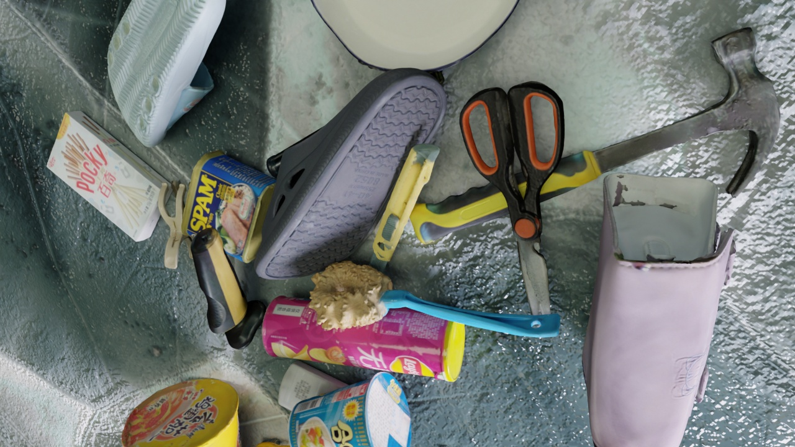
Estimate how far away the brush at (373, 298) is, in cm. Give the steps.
Edges: (309, 306), (556, 314)
Real size across the line of sight ≈ 24.1 cm
Size in pixels = sqrt((556 - 309)^2 + (314 - 306)^2) = 247 px
Focal length ≈ 570 px
Distance from the camera = focal length * real size / size in pixels = 570 * 24.1 / 247 = 55.6 cm
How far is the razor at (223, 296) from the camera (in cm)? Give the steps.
Edges: (190, 245), (252, 340)
Real size across the line of sight ≈ 12.6 cm
Size in pixels = sqrt((252 - 190)^2 + (340 - 245)^2) = 113 px
Distance from the camera = focal length * real size / size in pixels = 570 * 12.6 / 113 = 63.6 cm
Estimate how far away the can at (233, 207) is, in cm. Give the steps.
Edges: (189, 186), (263, 220)
Real size across the line of sight ≈ 9.0 cm
Size in pixels = sqrt((263 - 189)^2 + (220 - 186)^2) = 81 px
Distance from the camera = focal length * real size / size in pixels = 570 * 9.0 / 81 = 63.3 cm
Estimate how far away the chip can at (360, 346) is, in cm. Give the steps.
Edges: (263, 321), (464, 350)
Real size across the line of sight ≈ 21.8 cm
Size in pixels = sqrt((464 - 263)^2 + (350 - 321)^2) = 203 px
Distance from the camera = focal length * real size / size in pixels = 570 * 21.8 / 203 = 61.2 cm
